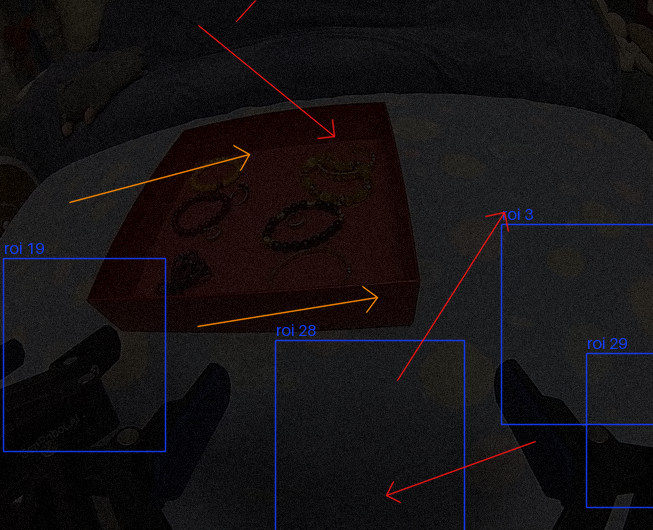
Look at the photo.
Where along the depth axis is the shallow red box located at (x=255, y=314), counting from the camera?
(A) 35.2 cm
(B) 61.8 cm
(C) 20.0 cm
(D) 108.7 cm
(C) 20.0 cm
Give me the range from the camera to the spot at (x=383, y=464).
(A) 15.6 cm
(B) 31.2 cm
(A) 15.6 cm
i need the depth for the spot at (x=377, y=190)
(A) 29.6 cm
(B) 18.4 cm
(A) 29.6 cm
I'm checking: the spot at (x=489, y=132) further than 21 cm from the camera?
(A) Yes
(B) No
(A) Yes
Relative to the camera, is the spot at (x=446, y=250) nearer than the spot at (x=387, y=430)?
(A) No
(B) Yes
(A) No
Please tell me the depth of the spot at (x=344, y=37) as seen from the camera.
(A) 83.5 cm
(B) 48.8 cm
(A) 83.5 cm
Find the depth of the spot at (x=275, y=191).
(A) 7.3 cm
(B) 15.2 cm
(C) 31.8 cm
(C) 31.8 cm
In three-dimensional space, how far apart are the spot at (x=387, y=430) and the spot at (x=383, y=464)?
2.1 cm
